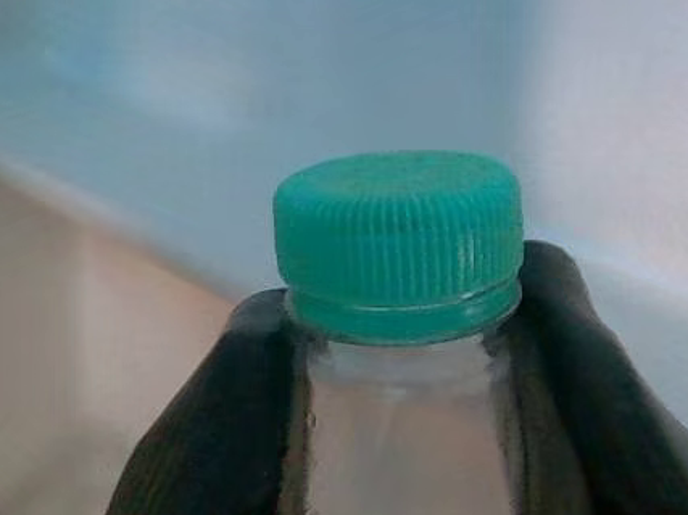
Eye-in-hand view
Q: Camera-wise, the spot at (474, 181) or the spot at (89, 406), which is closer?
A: the spot at (474, 181)
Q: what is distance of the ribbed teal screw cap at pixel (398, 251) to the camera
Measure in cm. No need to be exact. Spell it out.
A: seven centimetres
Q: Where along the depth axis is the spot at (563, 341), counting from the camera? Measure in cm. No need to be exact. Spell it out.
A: seven centimetres
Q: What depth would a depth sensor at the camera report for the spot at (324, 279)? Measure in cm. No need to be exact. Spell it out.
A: seven centimetres
